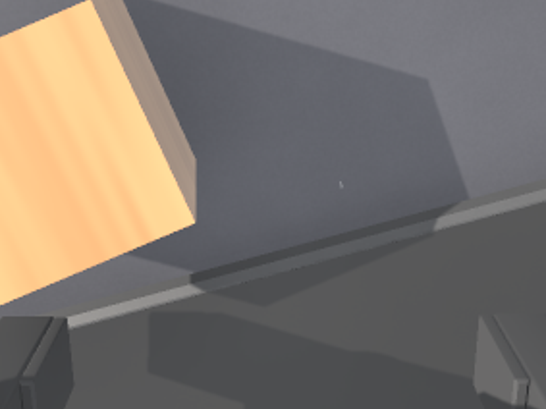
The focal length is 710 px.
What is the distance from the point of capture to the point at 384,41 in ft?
0.466

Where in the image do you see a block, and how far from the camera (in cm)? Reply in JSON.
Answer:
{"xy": [39, 151], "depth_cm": 10.5}

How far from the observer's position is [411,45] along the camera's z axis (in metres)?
0.143

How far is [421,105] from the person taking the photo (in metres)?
0.147

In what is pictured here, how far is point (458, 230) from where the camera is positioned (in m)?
0.148

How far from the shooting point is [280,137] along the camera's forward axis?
146 mm

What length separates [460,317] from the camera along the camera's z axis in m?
0.154

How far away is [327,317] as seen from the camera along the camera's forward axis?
0.496 ft

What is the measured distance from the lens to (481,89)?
14.7cm
